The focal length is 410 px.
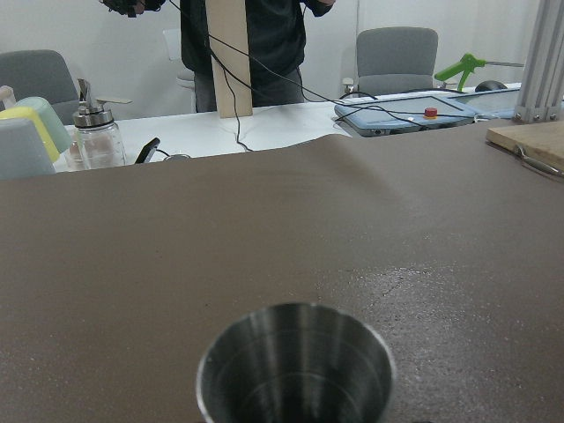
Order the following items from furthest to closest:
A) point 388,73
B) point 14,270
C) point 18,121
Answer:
point 388,73 > point 18,121 > point 14,270

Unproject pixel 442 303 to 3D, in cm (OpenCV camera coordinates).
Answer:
(11.4, 6.4, 29.1)

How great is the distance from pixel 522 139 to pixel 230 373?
0.561 meters

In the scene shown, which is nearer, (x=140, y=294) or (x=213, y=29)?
(x=140, y=294)

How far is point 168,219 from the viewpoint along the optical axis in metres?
0.416

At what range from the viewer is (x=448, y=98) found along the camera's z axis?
115.5 cm

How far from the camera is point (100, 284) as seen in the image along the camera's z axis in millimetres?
324

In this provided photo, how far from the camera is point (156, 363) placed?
25.1 centimetres

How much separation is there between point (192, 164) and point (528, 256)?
1.327 ft

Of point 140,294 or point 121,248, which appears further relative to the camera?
point 121,248

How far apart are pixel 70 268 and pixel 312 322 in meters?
0.292

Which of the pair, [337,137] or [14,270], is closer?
[14,270]

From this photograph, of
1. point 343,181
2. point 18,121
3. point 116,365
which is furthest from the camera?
point 18,121

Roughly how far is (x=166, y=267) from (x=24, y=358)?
0.116 meters

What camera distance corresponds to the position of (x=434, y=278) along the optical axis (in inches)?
12.46

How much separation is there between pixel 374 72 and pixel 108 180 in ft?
7.121

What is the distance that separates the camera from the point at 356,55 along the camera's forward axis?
239.0cm

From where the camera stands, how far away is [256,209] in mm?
430

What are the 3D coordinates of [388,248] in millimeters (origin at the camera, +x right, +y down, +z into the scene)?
(92, 30, 356)

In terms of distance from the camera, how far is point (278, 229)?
15.38 inches

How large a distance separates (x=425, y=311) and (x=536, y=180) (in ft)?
0.950

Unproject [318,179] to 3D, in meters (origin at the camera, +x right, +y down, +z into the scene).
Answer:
(0.044, -0.042, 0.495)

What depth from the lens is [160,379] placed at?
0.240 meters
